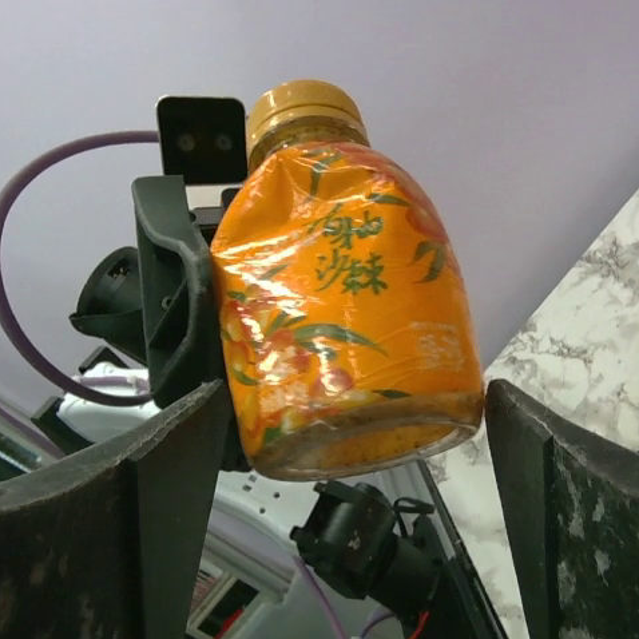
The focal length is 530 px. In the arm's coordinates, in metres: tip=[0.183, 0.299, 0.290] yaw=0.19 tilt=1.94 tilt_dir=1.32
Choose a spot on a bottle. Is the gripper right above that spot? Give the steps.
Bottle: at (353, 364)
Where the gripper would land: (356, 393)
Gap right in the image: about 0.013 m
Gap up in the image: about -0.023 m (measured parallel to the ground, though from here the point appears above the landing spot)
Image right, in the arm's axes = (cos(yaw), sin(yaw)) = (cos(0.19), sin(0.19)) = (0.982, 0.189)
Image up, in the arm's axes = (-sin(yaw), cos(yaw)) = (-0.189, 0.982)
Move = gap right * image right + gap up * image up = 0.013 * (0.982, 0.189) + (-0.023) * (-0.189, 0.982) = (0.017, -0.020) m
Target = tip + move = (0.183, 0.299) + (0.017, -0.020) = (0.200, 0.279) m
Length of the move = sqrt(0.017^2 + (-0.020)^2) = 0.026 m
Lined up (within 0.02 m)? 0.026 >= 0.02, so no
